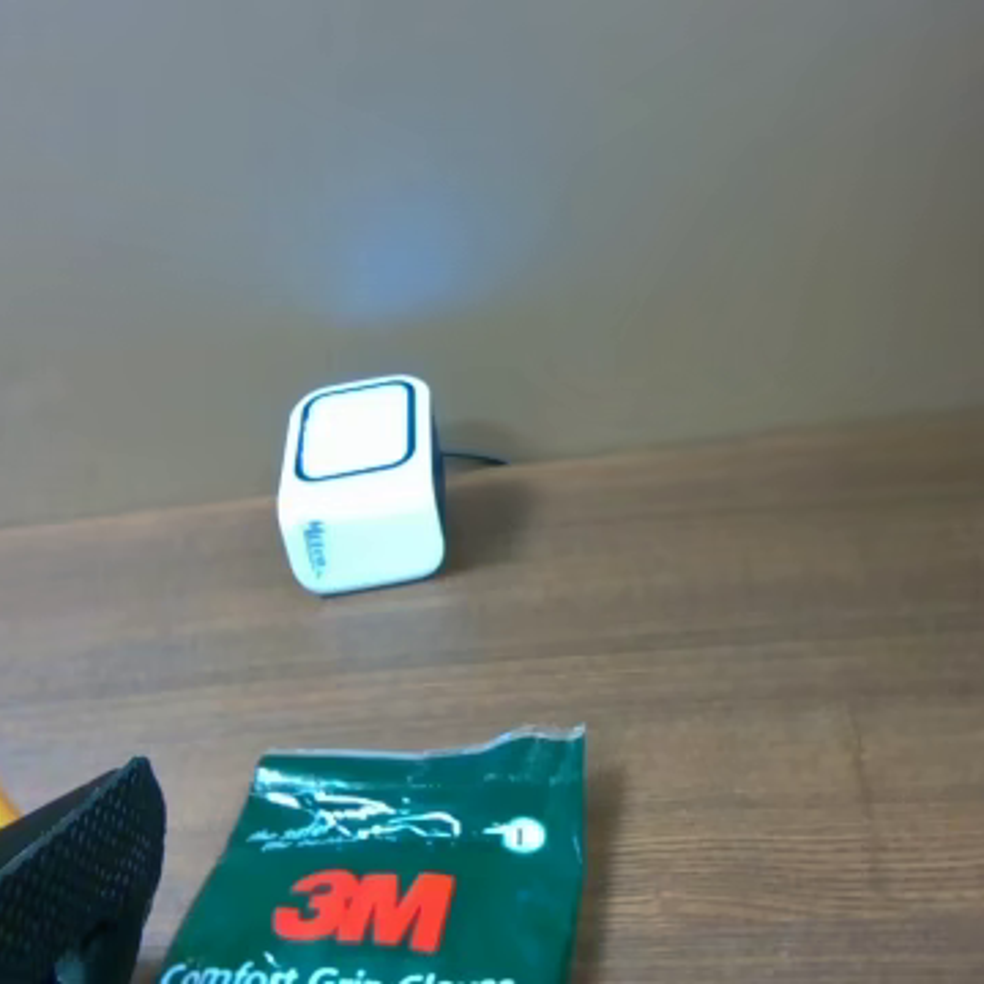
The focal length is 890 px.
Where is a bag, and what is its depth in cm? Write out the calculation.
Pixel: (394, 876)
Edge pixels: (222, 855), (580, 855)
Apparent size = 580 - 222 = 358 px
Actual size: about 13.2 cm
Depth = focal length * actual size / apparent size = 890 * 13.2 / 358 = 32.8 cm
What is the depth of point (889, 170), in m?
0.544
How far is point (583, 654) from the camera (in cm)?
42.9
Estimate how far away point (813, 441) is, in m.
0.601
